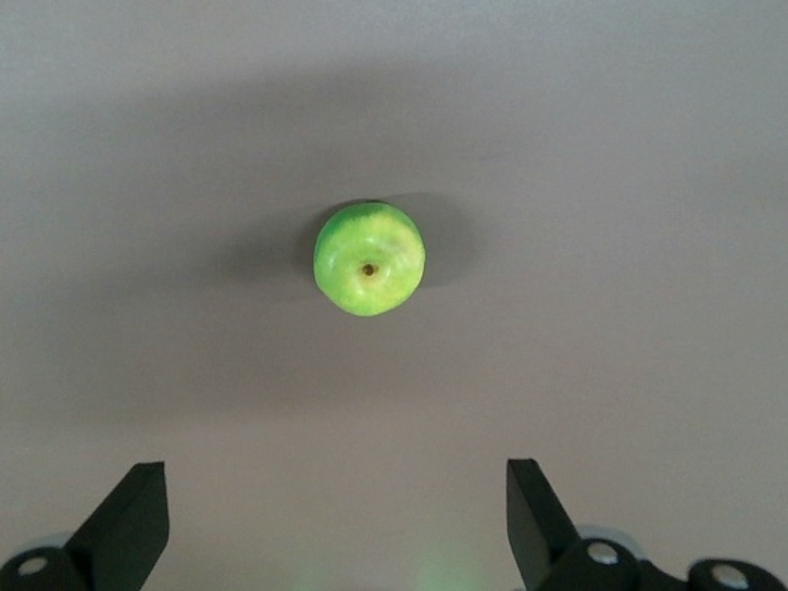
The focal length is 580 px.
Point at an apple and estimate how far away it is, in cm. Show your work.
Position in the image: (369, 246)
Edge pixels: (329, 298), (409, 217)
Size in the image = √((409 − 329)² + (298 − 217)²) = 114 px
Real size ≈ 8.1 cm
Distance = focal length × real size / size in the image = 580 × 8.1 / 114 = 41.2 cm
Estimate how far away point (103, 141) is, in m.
0.435
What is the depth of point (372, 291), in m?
0.404
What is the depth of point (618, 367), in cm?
49.6
